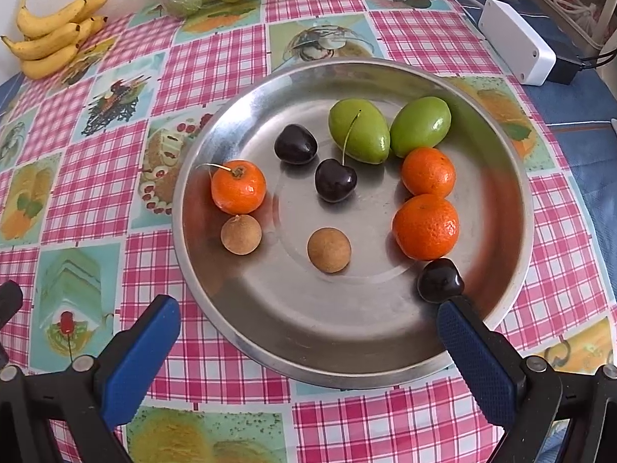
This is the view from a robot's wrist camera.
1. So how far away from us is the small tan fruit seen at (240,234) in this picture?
0.191 metres
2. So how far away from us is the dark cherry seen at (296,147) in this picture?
0.218 metres
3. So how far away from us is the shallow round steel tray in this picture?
0.175 metres
